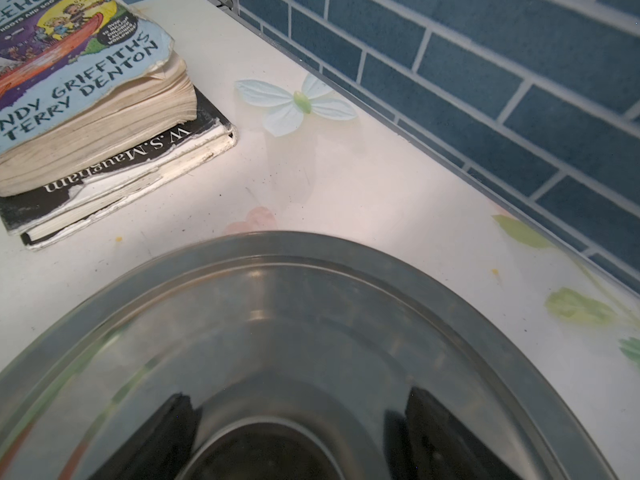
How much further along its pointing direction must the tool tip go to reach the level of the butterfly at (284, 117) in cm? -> 19.7
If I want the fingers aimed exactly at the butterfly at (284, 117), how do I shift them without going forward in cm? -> left 0.9; up 7.9
